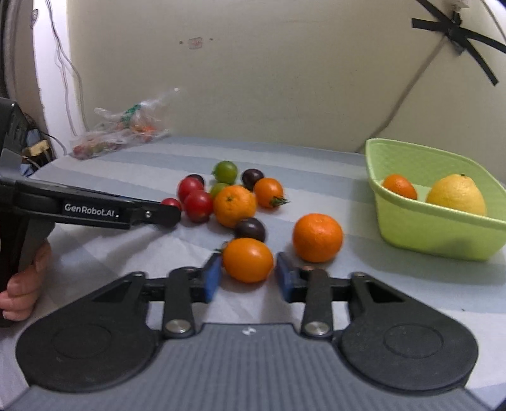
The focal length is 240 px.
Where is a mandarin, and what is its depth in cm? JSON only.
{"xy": [318, 236], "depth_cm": 15.4}
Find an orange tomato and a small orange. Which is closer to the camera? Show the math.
Orange tomato: at (248, 259), depth ~ 13.2 cm
Small orange: at (399, 186), depth ~ 17.8 cm
Depths: 13.2 < 17.8
Closer: orange tomato
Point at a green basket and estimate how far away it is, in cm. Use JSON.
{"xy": [436, 230], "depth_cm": 13.2}
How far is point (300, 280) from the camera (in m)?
0.099
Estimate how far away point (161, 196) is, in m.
0.272
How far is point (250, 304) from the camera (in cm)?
14.1
